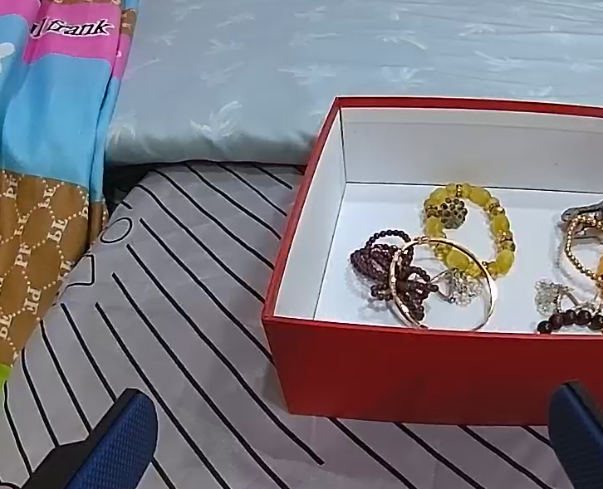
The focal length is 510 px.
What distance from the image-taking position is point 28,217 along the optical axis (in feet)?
1.154

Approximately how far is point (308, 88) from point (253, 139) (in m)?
0.069

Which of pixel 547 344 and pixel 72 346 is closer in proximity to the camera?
pixel 547 344

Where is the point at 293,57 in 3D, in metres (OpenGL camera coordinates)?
(-0.009, 0.167, -0.437)

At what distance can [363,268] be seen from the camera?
27.5cm

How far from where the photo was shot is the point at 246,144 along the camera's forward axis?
1.154ft

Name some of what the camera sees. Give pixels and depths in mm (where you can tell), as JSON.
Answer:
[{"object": "dark bead strand", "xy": [573, 322]}, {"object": "folded pale blue quilt", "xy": [473, 36], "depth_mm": 456}, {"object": "red box", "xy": [531, 372], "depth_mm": 169}]

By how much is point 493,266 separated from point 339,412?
120 mm

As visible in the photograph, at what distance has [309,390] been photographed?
203mm

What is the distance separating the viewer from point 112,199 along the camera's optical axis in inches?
15.72

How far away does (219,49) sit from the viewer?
476mm

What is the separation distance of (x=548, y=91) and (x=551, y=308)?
0.671 feet

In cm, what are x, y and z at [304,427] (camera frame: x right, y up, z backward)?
(0.0, -7.9, -21.3)

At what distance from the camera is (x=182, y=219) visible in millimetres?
336

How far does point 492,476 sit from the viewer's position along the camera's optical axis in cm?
18.2

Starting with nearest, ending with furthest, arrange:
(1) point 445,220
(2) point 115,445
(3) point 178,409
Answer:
(2) point 115,445 → (3) point 178,409 → (1) point 445,220

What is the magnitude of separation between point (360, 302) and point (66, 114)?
282mm

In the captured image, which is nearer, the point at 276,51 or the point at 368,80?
the point at 368,80
